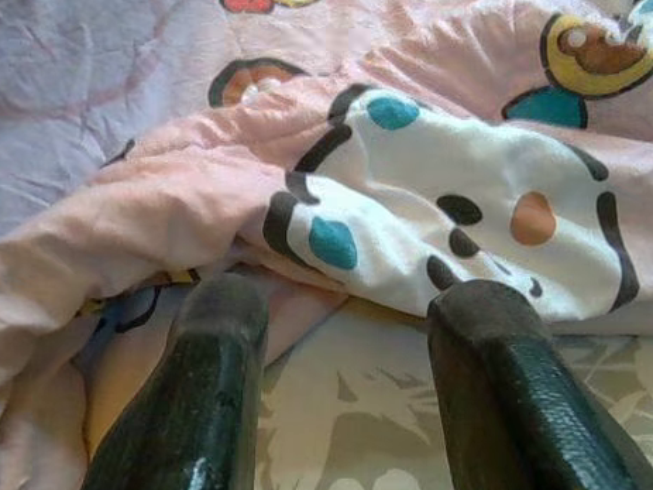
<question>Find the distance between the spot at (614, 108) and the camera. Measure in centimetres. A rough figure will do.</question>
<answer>35 centimetres</answer>
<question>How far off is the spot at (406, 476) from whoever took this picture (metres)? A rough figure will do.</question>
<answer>0.29 metres</answer>
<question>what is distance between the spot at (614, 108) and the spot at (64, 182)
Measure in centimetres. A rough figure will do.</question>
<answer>33 centimetres</answer>
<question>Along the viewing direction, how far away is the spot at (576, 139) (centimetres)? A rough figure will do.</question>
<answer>34 centimetres</answer>
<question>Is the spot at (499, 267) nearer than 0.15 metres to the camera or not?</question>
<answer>nope</answer>
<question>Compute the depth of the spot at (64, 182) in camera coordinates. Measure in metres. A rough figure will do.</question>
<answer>0.34 metres</answer>
